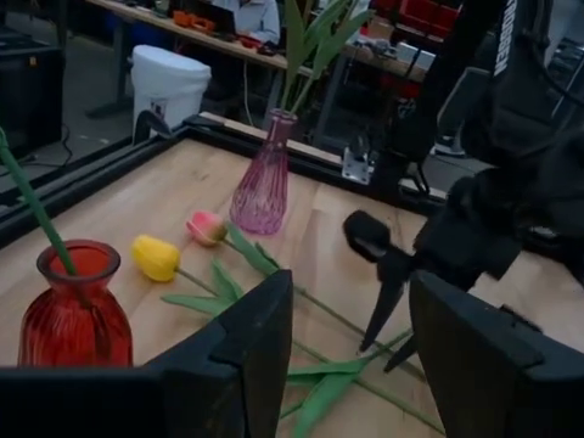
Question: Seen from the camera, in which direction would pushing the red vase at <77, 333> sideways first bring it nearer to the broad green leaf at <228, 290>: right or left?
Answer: right

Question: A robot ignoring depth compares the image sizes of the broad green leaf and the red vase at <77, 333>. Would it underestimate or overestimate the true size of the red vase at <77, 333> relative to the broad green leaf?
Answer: overestimate

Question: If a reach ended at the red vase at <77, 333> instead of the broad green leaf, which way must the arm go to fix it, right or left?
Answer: right

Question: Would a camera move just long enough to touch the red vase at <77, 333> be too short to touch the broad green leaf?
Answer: yes

